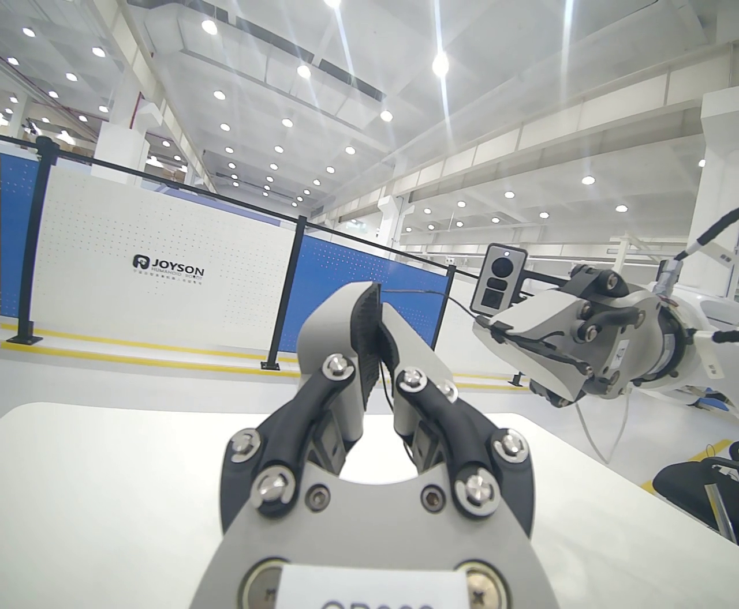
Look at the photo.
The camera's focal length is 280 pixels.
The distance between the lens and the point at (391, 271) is 95.1 inches.
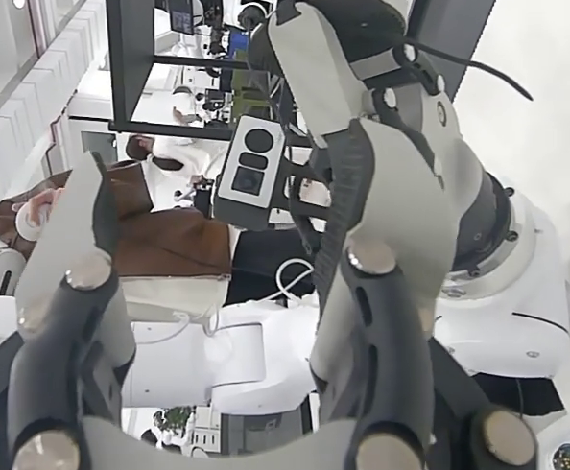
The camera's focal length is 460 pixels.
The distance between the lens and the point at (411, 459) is 2.7 inches.
